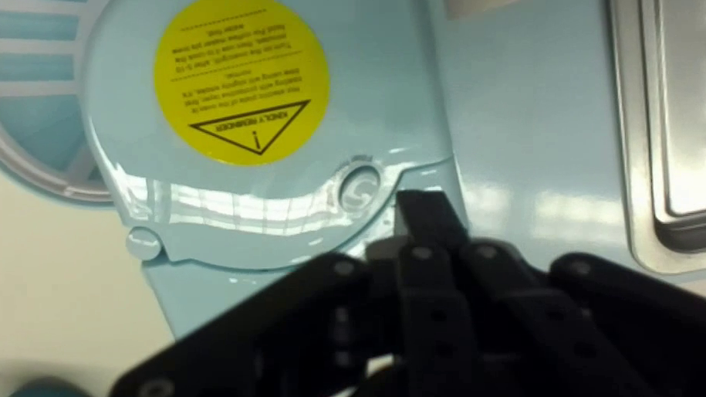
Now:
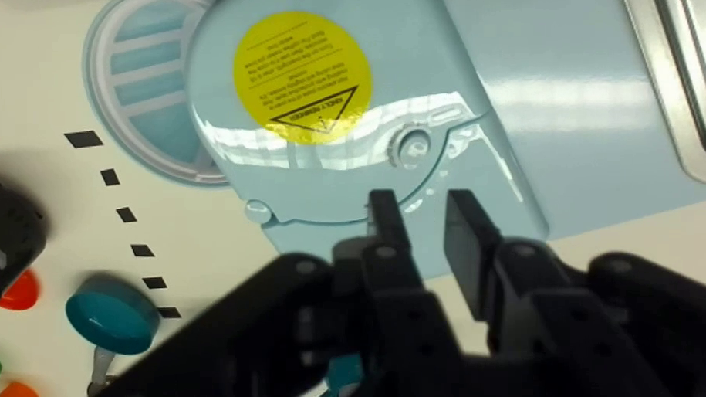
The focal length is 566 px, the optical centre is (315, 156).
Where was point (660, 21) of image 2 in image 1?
[642, 88]
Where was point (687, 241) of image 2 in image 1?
hidden
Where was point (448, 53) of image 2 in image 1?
[422, 80]
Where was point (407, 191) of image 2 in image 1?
[340, 238]
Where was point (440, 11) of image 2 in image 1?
[424, 30]
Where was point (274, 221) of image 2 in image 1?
[162, 258]
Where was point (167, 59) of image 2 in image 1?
[58, 37]
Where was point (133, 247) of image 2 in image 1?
out of view
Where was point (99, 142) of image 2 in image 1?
out of view
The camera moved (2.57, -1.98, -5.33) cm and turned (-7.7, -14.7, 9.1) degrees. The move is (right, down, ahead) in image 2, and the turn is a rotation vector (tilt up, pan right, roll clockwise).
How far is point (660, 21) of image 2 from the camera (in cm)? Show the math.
In image 1: (642, 88)
Lens distortion: small
Without the rotation = (642, 88) rotated by (7.7, 14.7, -9.1) degrees = (866, -94)
Parallax in x = 866 - 660 = 206 px
Pixels from centre = 866 - 315 = 551 px
Depth = (focal length · move right - pixels from centre · move ahead) / parallax = (566 · 2.57 - 551 · (-5.33)) / 206 = (1454.62 - (-2936.83)) / 206 = 4391.45 / 206 = 21.3 cm
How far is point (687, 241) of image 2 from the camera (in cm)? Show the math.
In image 1: hidden, so can't triangulate
Depth by eye ≈ 45.6 cm
